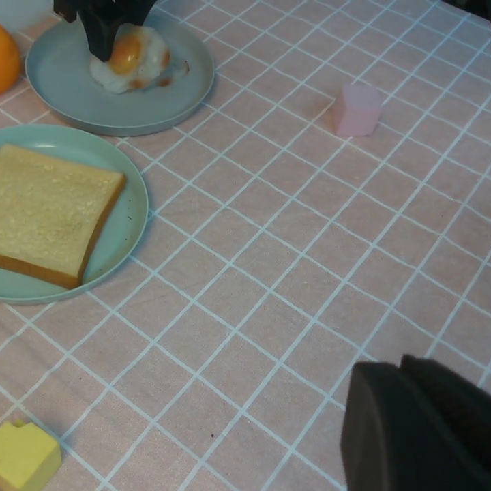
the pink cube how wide 4 cm
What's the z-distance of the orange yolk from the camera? 59 cm
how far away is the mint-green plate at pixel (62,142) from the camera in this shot 56 cm
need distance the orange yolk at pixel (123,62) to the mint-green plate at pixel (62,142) 10 cm
